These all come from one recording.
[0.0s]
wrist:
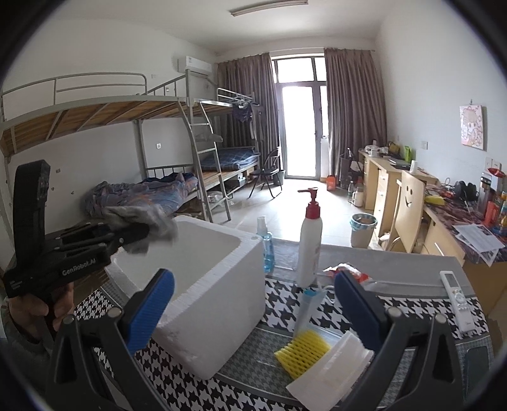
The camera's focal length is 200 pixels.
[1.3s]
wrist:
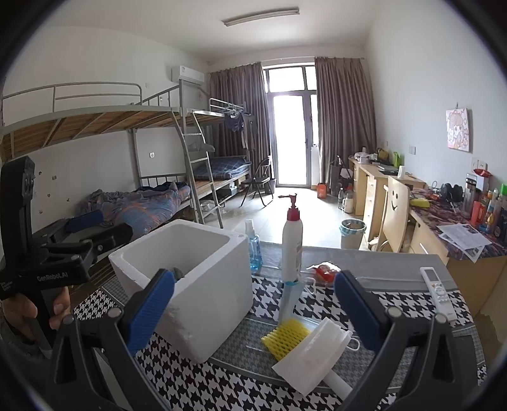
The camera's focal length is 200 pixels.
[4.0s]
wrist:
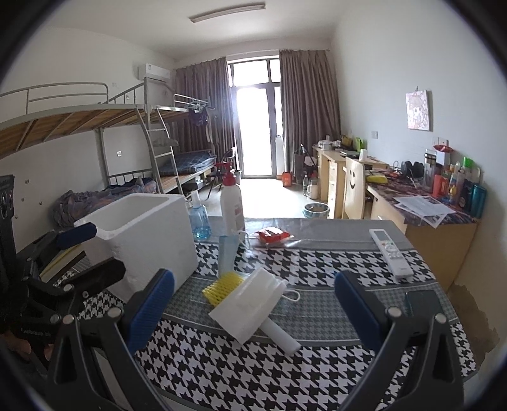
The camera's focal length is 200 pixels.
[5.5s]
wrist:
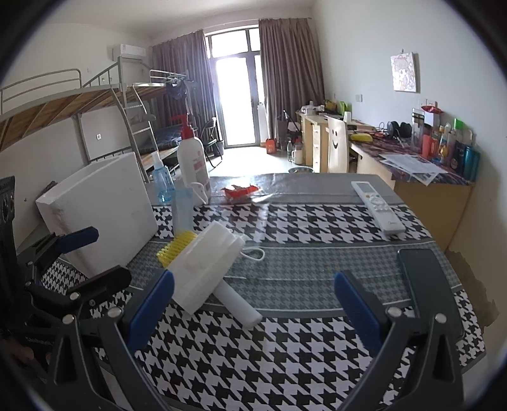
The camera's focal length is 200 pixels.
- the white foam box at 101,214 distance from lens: 21.8 cm
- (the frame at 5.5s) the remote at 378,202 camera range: 32.2 cm
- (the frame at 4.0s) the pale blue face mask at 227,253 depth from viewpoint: 34.4 cm
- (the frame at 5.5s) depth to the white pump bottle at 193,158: 36.4 cm
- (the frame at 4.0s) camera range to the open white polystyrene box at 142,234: 25.0 cm
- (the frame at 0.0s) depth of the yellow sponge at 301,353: 21.9 cm
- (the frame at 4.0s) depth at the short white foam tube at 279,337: 22.6 cm
